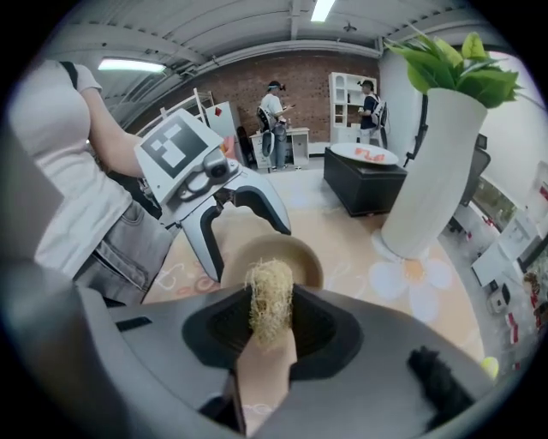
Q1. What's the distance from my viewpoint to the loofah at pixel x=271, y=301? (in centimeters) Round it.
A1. 9

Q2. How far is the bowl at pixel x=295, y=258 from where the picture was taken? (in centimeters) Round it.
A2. 16

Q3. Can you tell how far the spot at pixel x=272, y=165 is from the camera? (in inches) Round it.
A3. 103

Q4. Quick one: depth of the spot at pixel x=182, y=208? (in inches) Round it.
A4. 5

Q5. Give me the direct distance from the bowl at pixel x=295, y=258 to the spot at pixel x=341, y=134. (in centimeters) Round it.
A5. 300

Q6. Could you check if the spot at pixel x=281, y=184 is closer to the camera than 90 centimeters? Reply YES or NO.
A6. YES

